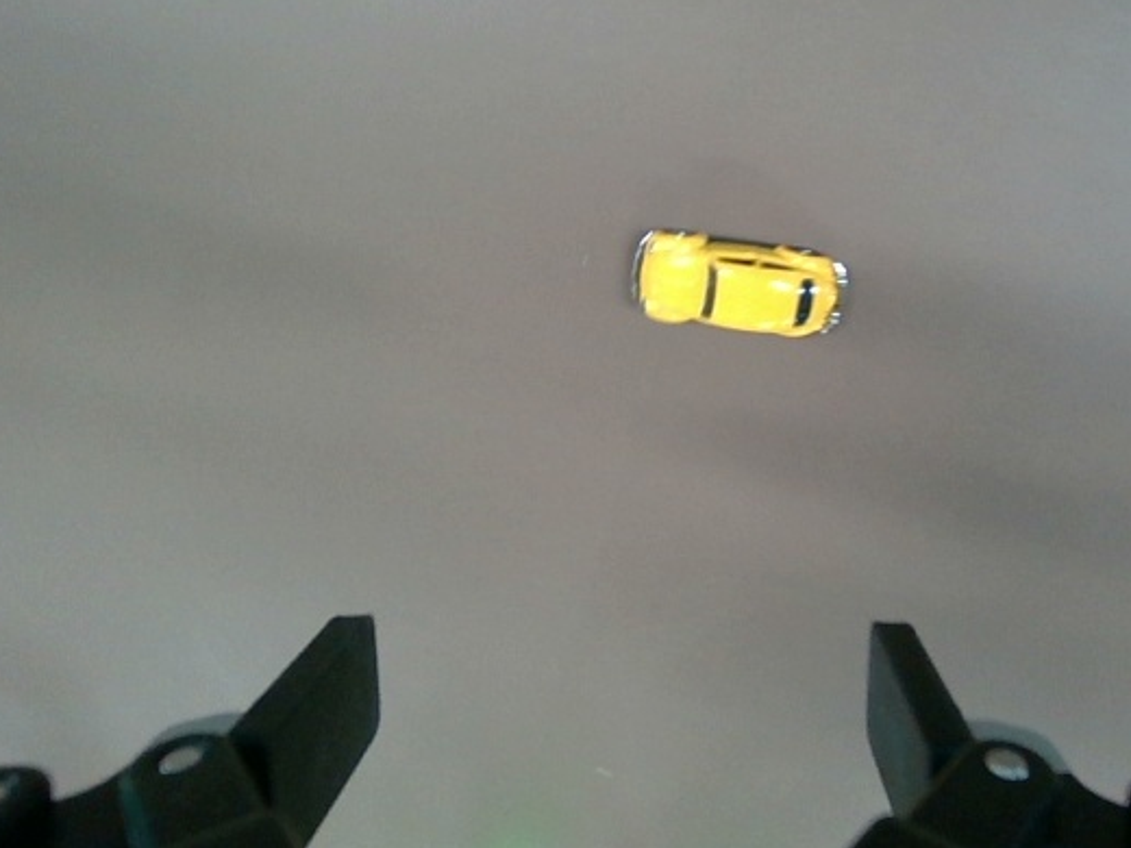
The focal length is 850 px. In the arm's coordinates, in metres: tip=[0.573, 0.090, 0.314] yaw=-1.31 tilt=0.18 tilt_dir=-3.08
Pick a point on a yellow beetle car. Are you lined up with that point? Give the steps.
Yellow beetle car: at (740, 285)
Spot straight below the gripper: (678, 289)
Error right in the picture ≈ 0.031 m
Error up in the picture ≈ 0.003 m
Picture right, in the arm's axes = (cos(yaw), sin(yaw)) = (cos(-1.31), sin(-1.31)) = (0.258, -0.966)
Picture up, in the arm's axes = (-sin(yaw), cos(yaw)) = (0.966, 0.258)
Move = error right × picture right + error up × picture up = 0.031 × (0.258, -0.966) + 0.003 × (0.966, 0.258) = (0.011, -0.029) m
New position = tip + move = (0.573, 0.090) + (0.011, -0.029) = (0.584, 0.061) m
Length of the move = √(0.011² + (-0.029)²) = 0.031 m
Lined up (within 0.02 m)? 0.031 ≥ 0.02, so no
